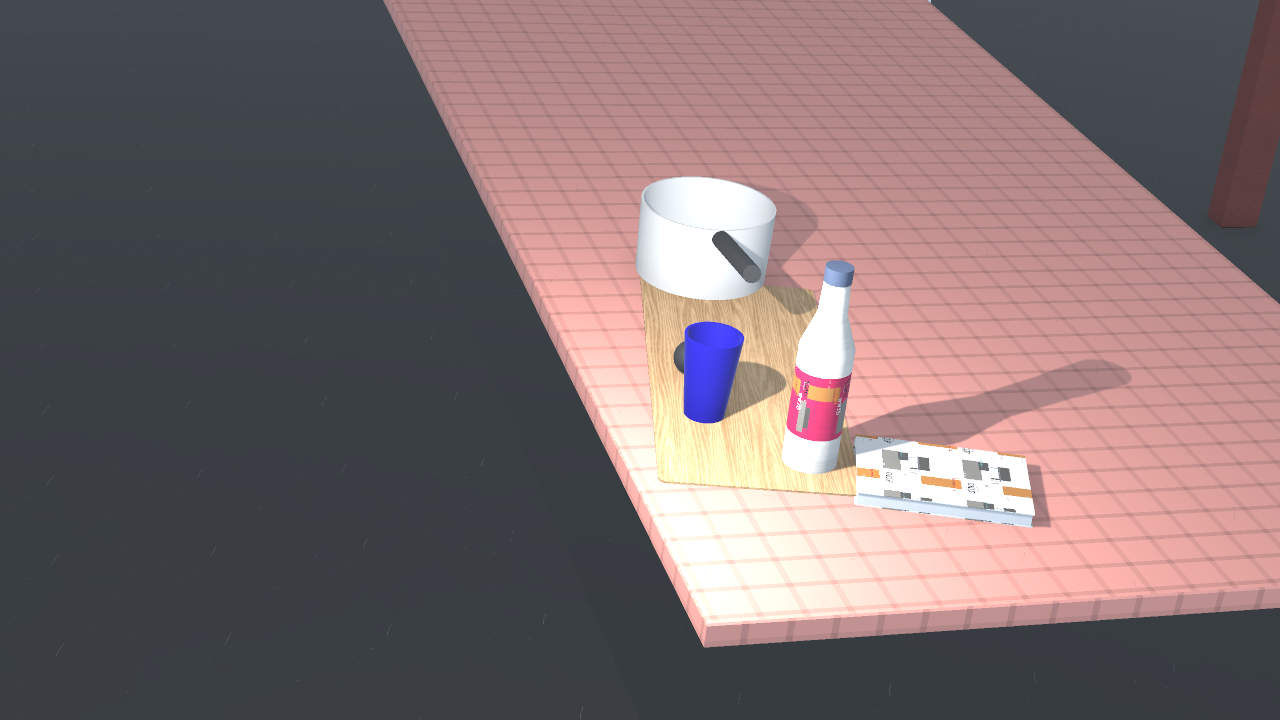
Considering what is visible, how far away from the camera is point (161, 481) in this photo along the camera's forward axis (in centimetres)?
333.6

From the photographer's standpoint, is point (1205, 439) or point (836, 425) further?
point (1205, 439)

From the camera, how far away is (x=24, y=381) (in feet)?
11.712

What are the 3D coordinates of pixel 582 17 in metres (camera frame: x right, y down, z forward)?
(-0.096, -0.572, 3.614)

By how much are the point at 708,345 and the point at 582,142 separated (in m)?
0.784

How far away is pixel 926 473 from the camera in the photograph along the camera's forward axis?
7.579ft

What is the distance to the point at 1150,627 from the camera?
3.261m

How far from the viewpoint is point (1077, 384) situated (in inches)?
101.43

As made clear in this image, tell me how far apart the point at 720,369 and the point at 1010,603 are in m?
0.423

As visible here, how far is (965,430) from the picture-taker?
2442 mm

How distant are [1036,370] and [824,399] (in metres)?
0.434

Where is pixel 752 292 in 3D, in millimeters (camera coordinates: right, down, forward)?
(141, -84, 2702)

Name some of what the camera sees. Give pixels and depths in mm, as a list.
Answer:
- cup (709, 369): 2349 mm
- book (942, 481): 2298 mm

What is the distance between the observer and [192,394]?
359.0 cm

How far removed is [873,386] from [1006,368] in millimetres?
187

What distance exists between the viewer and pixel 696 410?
7.810ft

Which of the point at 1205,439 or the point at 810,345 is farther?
the point at 1205,439

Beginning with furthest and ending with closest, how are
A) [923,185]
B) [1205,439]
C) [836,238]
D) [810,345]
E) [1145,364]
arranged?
1. [923,185]
2. [836,238]
3. [1145,364]
4. [1205,439]
5. [810,345]
